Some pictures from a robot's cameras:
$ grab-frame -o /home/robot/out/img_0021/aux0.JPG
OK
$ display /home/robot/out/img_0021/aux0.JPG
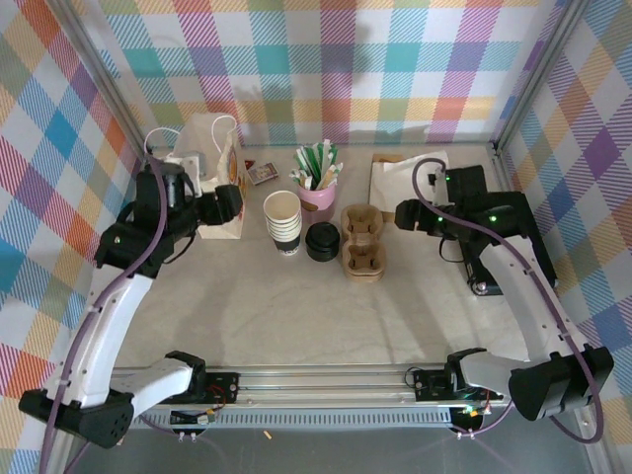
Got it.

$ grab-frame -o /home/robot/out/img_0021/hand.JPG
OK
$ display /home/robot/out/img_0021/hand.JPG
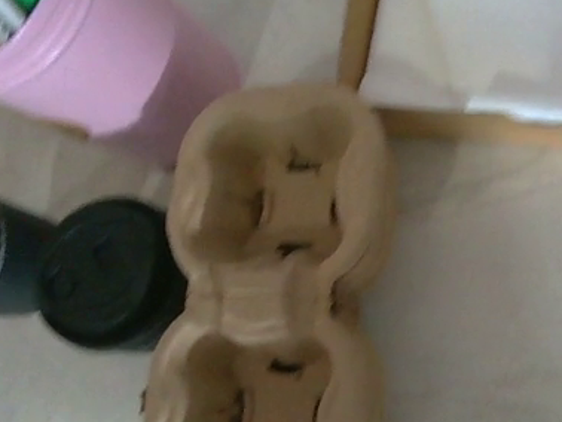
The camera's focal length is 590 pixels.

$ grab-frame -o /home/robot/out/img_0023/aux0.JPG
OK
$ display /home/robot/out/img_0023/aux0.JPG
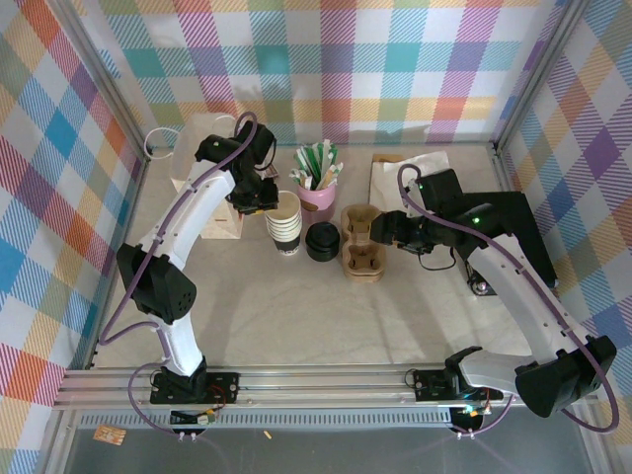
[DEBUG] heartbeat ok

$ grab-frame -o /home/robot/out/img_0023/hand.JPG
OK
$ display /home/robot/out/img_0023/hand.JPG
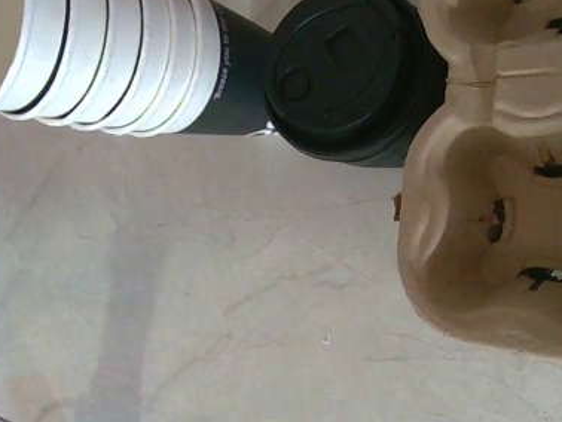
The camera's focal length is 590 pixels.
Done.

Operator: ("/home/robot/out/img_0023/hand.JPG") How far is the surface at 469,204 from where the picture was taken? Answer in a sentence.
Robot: The surface at 469,204 appears at a camera distance of 10.0 inches.
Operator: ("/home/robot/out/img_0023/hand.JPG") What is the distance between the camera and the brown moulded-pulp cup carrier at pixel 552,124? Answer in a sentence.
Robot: The brown moulded-pulp cup carrier at pixel 552,124 sits 8.6 inches from the camera.
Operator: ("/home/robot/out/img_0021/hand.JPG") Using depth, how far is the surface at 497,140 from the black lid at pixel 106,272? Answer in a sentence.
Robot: distance from the surface at 497,140 to the black lid at pixel 106,272 is roughly 8.8 inches
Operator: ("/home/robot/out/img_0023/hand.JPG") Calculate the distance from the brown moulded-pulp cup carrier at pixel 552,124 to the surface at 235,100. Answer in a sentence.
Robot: distance from the brown moulded-pulp cup carrier at pixel 552,124 to the surface at 235,100 is roughly 6.9 inches
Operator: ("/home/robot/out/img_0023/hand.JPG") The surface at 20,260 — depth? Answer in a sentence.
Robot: Measured from the camera, the surface at 20,260 is 24.9 inches away.
